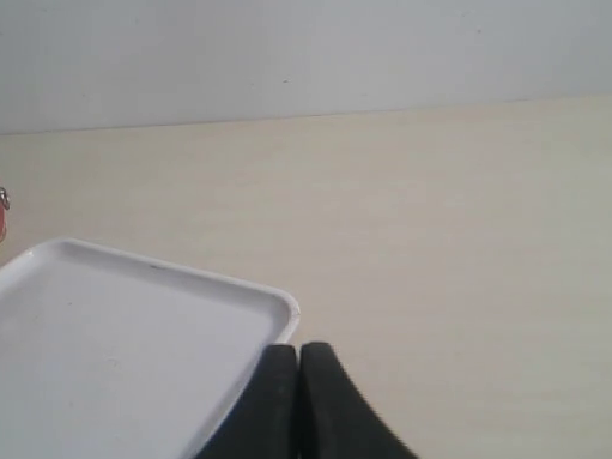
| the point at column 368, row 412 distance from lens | 0.090 metres |
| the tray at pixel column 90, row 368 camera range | 0.380 metres |
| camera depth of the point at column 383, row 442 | 0.081 metres |
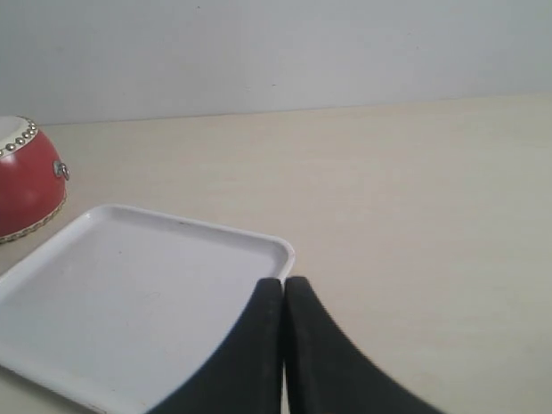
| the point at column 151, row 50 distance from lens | 0.657 metres |
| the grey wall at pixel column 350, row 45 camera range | 0.618 metres |
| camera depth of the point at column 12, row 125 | 0.478 metres |
